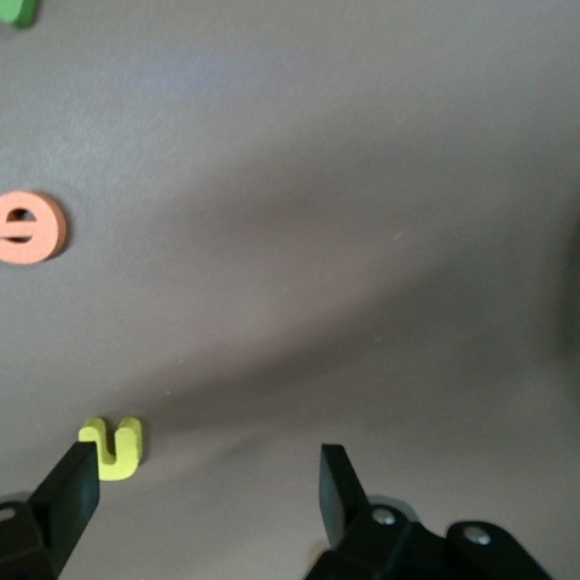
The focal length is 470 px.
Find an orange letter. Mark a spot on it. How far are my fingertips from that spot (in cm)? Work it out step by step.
Where the fingertips would meet: pixel (212, 462), depth ≈ 16.4 cm
Orange letter: pixel (24, 242), depth ≈ 17.0 cm
Ahead = object depth - fingertip depth = 17.0 - 16.4 = 0.6 cm
Right of the fingertips ≈ -6.9 cm
Down from the fingertips ≈ -7.8 cm
Total distance = √(ahead² + right² + down²) = √(0.6² + (-6.9)² + (-7.8)²) = 10.4 cm
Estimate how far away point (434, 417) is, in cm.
19.1
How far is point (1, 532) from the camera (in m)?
0.10
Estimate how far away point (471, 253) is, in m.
0.18
